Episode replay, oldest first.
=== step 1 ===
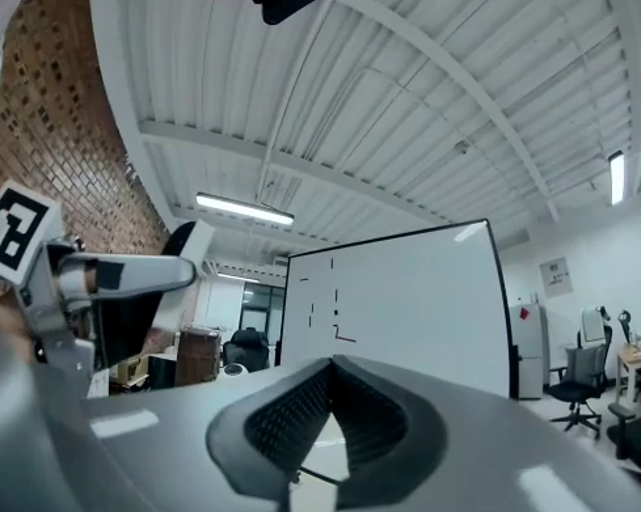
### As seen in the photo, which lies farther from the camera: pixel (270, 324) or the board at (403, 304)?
Pixel (270, 324).

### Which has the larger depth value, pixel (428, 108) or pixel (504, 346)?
Pixel (428, 108).

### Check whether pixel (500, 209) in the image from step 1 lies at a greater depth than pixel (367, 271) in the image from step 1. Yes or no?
Yes.

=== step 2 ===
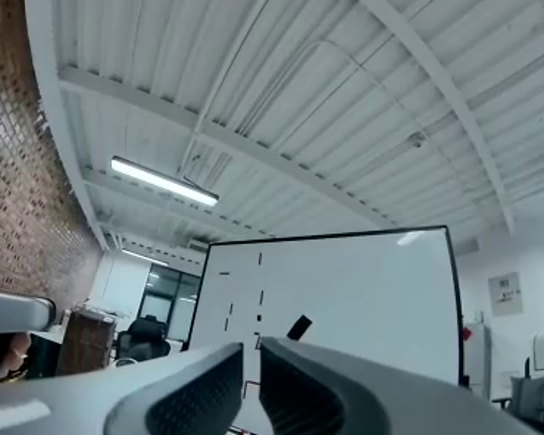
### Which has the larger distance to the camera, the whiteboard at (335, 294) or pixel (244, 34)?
Pixel (244, 34).

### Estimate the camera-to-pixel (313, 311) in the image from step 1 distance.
110.3 centimeters.

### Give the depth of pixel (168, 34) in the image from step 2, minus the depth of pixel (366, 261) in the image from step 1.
19.7 centimeters.

